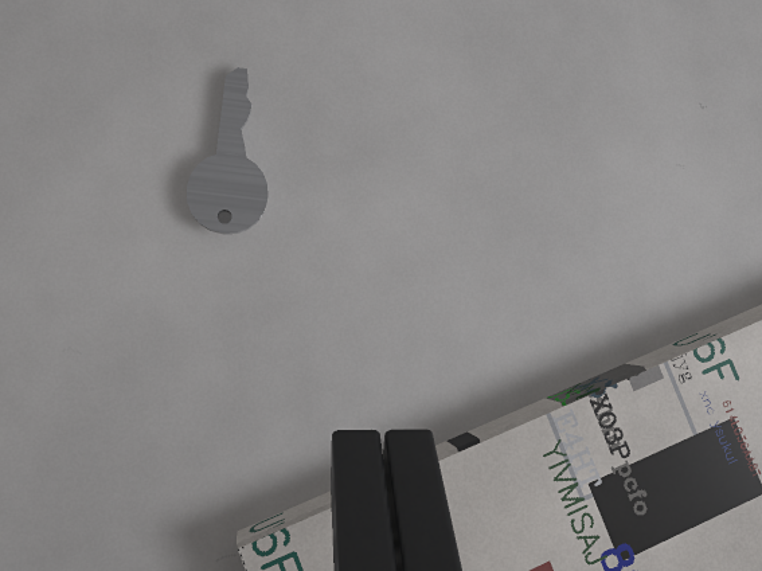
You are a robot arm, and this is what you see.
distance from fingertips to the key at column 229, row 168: 4 inches
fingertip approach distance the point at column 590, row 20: 5 inches
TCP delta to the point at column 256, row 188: 1 inch to the left, then 1 inch up, then 3 inches forward
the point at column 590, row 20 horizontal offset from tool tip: 3 inches to the right
